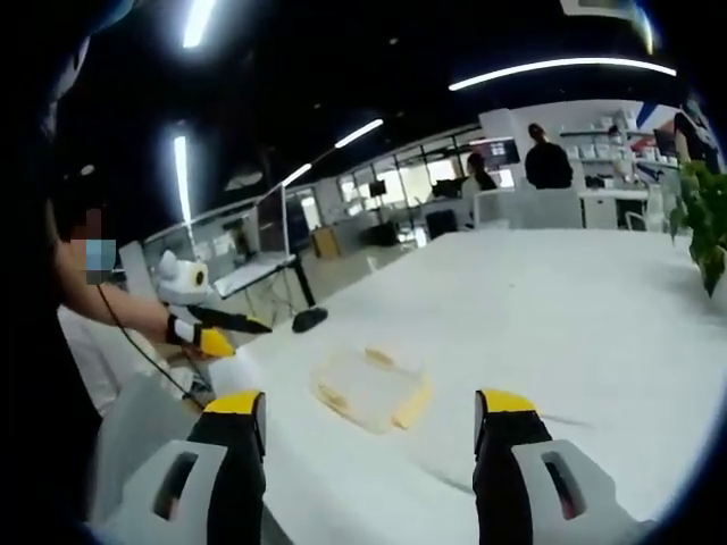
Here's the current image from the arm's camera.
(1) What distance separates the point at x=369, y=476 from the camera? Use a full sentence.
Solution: The camera sees the point at x=369, y=476 at a depth of 0.19 meters.
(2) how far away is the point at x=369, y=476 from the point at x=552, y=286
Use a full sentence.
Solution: The real-world distance between the point at x=552, y=286 and the point at x=369, y=476 is approximately 0.50 meters.
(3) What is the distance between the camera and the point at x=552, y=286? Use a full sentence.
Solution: In this image, the depth of the point at x=552, y=286 is roughly 0.41 meters.
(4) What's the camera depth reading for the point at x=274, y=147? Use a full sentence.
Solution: From where the picture was taken, the point at x=274, y=147 is about 3.75 meters away.
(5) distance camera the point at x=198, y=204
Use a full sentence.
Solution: The point at x=198, y=204 sits 4.16 meters from the camera.
